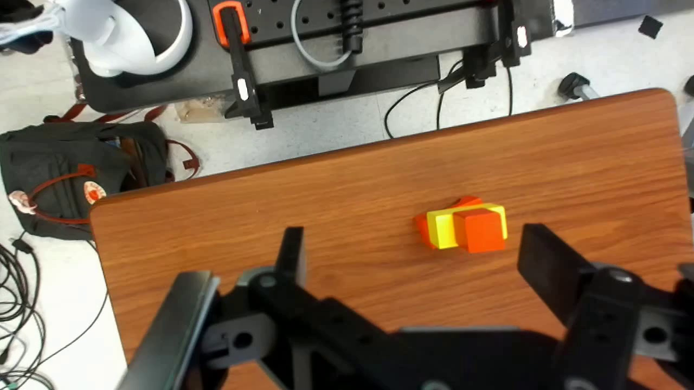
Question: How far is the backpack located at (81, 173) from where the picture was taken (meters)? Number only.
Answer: 0.920

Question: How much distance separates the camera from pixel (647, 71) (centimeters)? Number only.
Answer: 115.8

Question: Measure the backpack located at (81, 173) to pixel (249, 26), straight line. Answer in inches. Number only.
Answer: 29.8

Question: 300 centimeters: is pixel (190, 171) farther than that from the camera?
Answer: no

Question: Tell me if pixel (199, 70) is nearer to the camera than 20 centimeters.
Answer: no

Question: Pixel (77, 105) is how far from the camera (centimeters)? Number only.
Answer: 109.1

